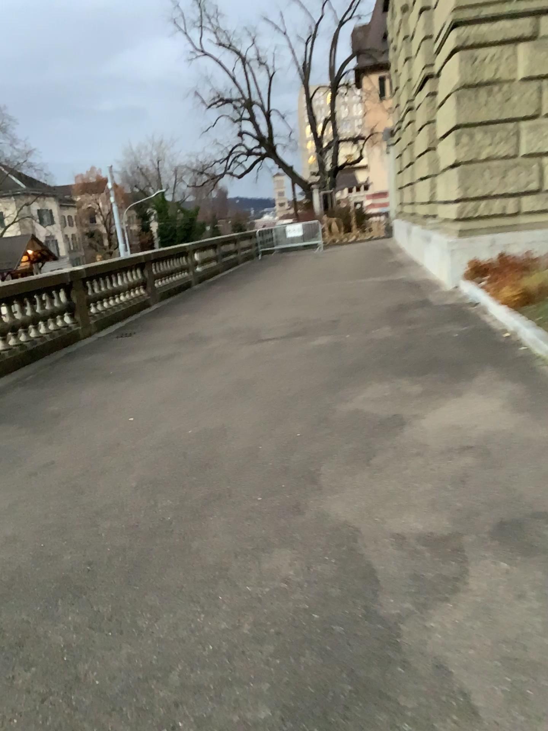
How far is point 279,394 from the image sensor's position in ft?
15.7

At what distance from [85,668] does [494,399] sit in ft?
9.69

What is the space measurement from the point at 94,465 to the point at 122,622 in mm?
1724

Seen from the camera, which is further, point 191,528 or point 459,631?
point 191,528

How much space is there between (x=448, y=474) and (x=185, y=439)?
5.89ft

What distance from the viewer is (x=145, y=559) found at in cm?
269

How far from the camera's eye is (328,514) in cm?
288

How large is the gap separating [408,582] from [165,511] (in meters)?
1.35

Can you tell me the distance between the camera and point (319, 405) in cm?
440

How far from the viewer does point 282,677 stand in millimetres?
1941

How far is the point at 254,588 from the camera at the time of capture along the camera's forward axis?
2389mm

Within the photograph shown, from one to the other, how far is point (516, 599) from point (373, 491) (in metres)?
1.00

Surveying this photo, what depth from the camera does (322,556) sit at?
2.54 meters

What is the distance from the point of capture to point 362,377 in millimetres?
4879

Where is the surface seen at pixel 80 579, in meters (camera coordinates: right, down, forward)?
(-0.83, 0.96, 2.61)

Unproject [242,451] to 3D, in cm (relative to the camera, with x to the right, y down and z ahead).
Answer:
(-19, 59, 378)

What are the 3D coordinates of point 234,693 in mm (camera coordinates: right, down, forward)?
(-122, 1061, 1905)

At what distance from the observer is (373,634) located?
206cm

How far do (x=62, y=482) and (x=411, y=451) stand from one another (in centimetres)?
210
